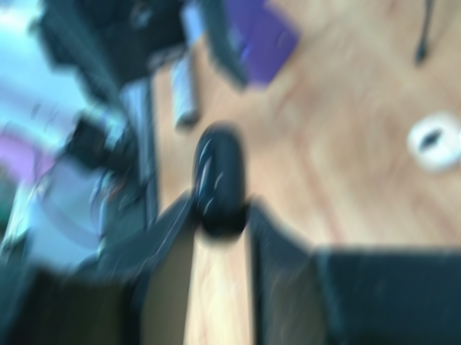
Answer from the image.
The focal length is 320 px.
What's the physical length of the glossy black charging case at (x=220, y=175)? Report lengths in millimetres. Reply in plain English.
Probably 51 mm.

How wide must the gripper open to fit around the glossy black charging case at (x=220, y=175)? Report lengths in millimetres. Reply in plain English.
22 mm or so.

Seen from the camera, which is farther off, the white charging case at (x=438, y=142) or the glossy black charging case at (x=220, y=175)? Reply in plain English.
It's the white charging case.

